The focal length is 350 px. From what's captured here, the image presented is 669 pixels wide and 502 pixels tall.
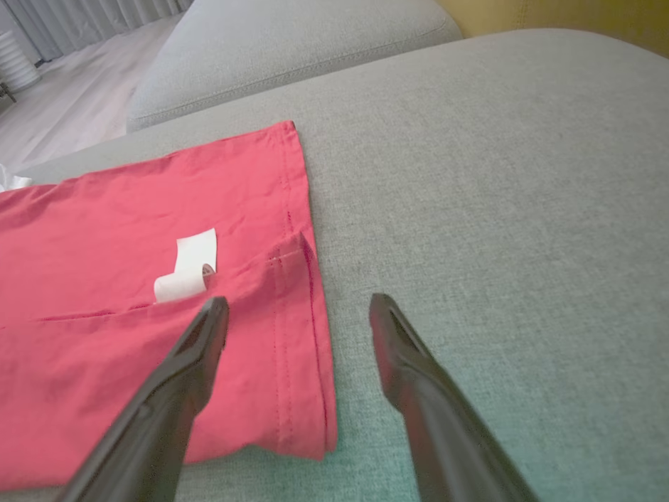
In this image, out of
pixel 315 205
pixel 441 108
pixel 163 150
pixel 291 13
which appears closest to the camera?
pixel 315 205

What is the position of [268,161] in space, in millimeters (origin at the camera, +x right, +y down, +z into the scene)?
(-47, -63, 248)

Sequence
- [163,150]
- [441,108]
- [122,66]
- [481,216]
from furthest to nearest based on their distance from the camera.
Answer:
[122,66], [163,150], [441,108], [481,216]

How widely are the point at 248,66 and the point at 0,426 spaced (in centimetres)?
53.0

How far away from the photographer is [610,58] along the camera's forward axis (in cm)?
30.7

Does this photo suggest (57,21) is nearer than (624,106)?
No

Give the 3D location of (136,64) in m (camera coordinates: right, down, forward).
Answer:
(-1.258, -1.192, 2.161)

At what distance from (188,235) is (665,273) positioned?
9.38 inches

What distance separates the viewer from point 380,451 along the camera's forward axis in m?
0.13

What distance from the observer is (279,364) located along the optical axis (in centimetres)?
14.2

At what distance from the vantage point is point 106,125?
1.53m

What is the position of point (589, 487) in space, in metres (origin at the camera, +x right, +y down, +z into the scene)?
(0.084, 0.078, 0.115)

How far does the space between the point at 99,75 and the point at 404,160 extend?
277.0 centimetres

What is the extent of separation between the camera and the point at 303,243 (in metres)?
0.17

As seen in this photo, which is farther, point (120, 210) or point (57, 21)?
point (57, 21)

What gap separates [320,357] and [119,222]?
0.18 meters

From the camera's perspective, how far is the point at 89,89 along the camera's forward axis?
6.642ft

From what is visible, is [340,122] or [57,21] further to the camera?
[57,21]

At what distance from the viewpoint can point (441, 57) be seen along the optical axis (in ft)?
1.15

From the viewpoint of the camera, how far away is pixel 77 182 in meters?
0.27

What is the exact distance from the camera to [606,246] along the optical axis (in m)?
0.17

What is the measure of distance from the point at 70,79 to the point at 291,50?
273.2cm

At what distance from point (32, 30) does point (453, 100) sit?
14.245 ft
